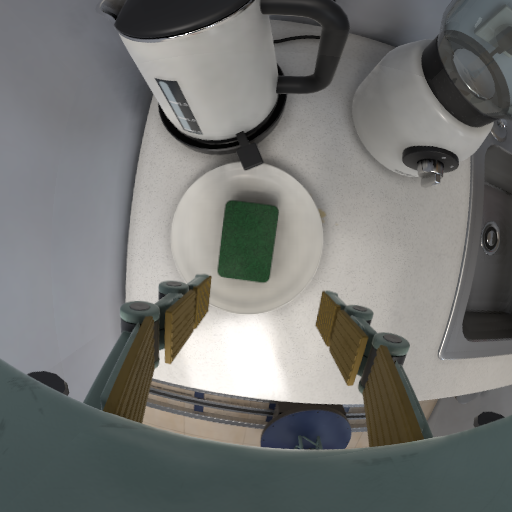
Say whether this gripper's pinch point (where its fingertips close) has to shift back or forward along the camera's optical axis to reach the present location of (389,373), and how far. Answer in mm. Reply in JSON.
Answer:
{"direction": "back", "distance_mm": 106}

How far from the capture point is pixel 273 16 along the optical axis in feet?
0.970

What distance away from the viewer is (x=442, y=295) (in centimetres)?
34.7

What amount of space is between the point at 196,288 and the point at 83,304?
0.192 meters

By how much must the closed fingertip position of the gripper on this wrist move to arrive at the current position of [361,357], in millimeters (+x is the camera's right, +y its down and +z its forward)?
(50, 13, -71)

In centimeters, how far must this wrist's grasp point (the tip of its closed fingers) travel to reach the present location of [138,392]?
12.8

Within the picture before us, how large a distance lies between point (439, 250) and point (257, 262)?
28.8 centimetres

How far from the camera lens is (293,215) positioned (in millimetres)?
333

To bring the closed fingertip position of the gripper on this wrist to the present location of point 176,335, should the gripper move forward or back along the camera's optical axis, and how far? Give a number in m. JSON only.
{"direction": "back", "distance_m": 0.060}

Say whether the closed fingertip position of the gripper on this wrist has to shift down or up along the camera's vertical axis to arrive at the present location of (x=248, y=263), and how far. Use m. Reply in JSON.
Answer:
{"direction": "up", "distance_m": 0.032}

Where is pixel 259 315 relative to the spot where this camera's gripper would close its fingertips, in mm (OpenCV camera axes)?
(-2, 42, 165)

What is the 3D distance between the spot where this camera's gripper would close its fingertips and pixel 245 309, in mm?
150

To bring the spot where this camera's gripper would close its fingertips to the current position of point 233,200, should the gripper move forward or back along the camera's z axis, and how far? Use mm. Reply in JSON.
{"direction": "forward", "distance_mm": 110}

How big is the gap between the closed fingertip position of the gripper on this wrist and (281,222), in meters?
0.168

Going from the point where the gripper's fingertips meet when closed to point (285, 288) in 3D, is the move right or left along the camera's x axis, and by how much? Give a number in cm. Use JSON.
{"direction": "right", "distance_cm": 3.2}

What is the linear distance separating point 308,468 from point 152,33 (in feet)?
0.679

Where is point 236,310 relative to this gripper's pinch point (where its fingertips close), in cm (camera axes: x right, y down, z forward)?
(-3.3, 3.1, 14.5)

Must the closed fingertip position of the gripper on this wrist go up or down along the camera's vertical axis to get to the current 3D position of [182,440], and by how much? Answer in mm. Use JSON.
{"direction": "up", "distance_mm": 19}

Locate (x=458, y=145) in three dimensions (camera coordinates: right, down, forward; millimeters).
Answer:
(212, -116, 198)

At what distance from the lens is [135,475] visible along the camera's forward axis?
1.8 cm
